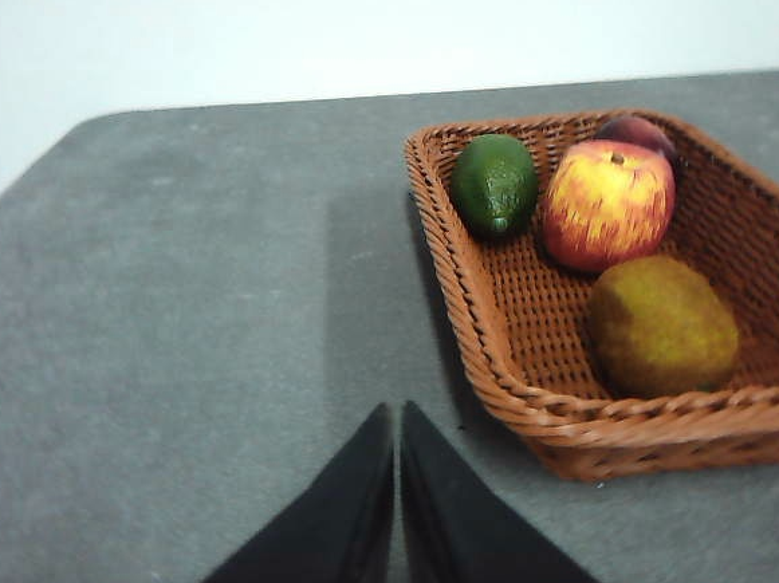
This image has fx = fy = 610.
**Which side of the yellowish fruit at (665, 326) is its near side to the gripper, right or left, as the camera sees it?**
Left.

**Where should a robot be, left or right of the yellowish fruit at (665, 326), to push it away from the side edge of the picture it's nearest?**
Right.

